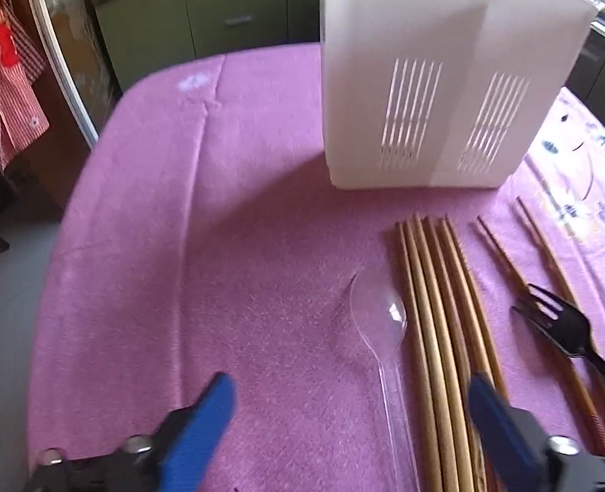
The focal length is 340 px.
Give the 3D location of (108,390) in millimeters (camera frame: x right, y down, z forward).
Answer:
(-112, 75, 152)

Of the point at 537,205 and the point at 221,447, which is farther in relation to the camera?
the point at 537,205

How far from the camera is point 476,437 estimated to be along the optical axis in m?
0.125

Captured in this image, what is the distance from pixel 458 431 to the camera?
127mm

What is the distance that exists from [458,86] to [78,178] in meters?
0.309

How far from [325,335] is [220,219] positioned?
0.332ft

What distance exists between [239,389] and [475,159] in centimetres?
19.4

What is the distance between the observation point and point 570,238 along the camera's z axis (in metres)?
0.188

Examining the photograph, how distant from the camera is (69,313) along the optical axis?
0.182 m

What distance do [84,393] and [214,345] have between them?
9.1 cm

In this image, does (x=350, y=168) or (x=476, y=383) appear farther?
(x=350, y=168)

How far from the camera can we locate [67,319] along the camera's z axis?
0.589 ft

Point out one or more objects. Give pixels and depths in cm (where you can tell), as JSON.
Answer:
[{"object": "white slotted utensil holder", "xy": [440, 90], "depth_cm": 14.9}, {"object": "clear plastic spoon", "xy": [389, 363]}, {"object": "black plastic fork", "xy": [588, 352], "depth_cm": 13.0}]

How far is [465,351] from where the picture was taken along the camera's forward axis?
15.0 centimetres

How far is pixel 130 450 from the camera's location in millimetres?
61

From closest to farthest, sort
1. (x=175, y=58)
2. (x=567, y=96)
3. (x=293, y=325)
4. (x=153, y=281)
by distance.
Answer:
(x=293, y=325), (x=153, y=281), (x=567, y=96), (x=175, y=58)

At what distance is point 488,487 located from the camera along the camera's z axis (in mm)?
109

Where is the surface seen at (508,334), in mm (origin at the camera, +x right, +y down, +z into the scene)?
(113, 47, 154)
